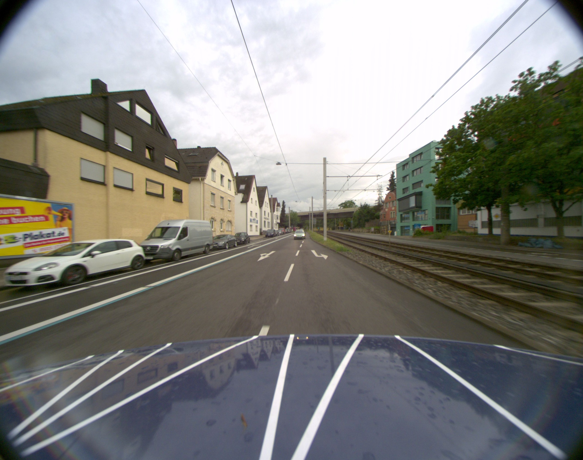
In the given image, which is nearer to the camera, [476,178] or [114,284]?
[114,284]

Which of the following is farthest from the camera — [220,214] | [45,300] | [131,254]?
[220,214]

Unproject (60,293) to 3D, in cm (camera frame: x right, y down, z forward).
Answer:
(-714, 189, 629)

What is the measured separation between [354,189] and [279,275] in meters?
17.7

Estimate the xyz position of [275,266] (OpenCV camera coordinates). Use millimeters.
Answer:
(-801, 1596, 9688)

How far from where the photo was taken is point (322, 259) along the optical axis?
35.9ft

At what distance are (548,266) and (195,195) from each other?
28.7m

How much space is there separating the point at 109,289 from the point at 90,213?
9.30 meters

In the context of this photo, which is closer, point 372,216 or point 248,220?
point 248,220

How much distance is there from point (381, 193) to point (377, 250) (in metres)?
65.9

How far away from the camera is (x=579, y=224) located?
19.5 meters

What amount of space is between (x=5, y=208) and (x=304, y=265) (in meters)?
13.4

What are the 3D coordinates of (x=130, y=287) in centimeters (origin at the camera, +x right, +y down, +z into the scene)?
(-526, 180, 664)

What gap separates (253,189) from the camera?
149 feet

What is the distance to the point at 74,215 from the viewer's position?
11.6m

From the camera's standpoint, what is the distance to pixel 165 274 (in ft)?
28.1

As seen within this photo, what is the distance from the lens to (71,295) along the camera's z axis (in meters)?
5.97

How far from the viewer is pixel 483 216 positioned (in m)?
28.1

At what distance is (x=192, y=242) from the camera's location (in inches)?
522

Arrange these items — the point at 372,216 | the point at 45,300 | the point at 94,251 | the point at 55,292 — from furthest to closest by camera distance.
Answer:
the point at 372,216 → the point at 94,251 → the point at 55,292 → the point at 45,300

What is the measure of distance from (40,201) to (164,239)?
229 inches

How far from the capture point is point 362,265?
8.53 metres

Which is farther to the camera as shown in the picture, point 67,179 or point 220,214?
point 220,214
